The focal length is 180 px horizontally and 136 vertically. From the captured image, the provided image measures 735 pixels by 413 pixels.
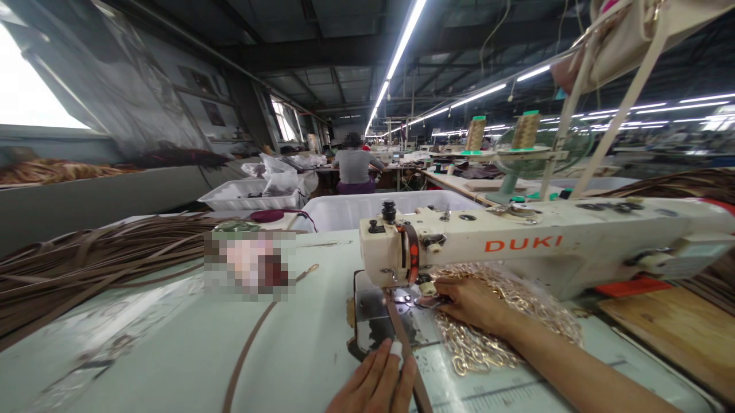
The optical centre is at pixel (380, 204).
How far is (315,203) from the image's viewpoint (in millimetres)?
1112

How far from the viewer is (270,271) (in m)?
0.334

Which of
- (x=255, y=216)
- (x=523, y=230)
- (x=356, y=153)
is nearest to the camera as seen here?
(x=523, y=230)

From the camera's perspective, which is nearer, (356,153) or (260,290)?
(260,290)

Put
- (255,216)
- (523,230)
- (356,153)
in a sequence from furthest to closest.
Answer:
(356,153) > (255,216) > (523,230)

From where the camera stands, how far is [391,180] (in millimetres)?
2608

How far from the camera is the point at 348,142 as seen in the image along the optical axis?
193.1cm

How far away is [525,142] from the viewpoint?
0.491 meters

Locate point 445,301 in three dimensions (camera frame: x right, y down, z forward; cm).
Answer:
(10.3, 20.3, 28.0)

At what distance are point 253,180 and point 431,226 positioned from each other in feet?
6.561

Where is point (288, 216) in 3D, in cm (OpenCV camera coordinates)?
(-44.1, 7.1, 85.1)

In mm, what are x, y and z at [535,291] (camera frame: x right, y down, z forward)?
(269, 199, 307)

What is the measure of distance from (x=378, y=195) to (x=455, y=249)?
3.316 ft

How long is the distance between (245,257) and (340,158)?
5.353 feet

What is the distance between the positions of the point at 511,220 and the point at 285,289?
43.0cm

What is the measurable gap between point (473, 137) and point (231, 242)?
2.137ft

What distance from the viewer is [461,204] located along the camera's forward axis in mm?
1088

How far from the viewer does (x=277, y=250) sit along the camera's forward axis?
34.2 centimetres

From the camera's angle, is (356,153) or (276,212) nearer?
(276,212)

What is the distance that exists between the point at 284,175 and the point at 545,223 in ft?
5.756

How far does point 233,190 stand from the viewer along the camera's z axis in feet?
5.217

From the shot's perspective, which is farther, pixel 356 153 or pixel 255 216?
pixel 356 153

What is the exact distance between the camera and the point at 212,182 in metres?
2.867
